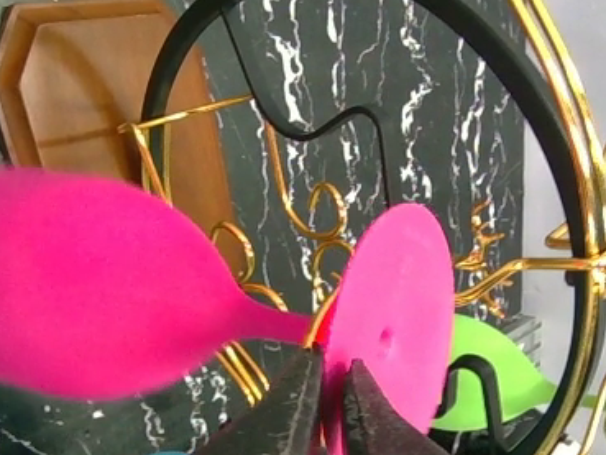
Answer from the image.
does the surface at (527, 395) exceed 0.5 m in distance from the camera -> no
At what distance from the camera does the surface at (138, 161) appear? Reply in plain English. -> The depth at the surface at (138, 161) is 0.405 m.
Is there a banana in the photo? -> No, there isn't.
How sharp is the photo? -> It is somewhat soft, with blur on the closest things.
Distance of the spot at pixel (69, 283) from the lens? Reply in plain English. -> The spot at pixel (69, 283) appears at a camera distance of 0.184 m.
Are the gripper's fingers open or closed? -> Almost fully closed.
